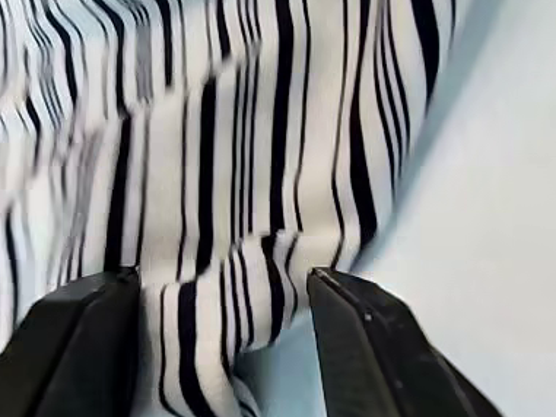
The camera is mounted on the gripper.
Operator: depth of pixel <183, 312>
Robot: 3.6 in
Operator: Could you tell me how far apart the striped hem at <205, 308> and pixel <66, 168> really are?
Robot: 3.2 in
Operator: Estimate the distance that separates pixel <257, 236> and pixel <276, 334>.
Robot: 1.0 in
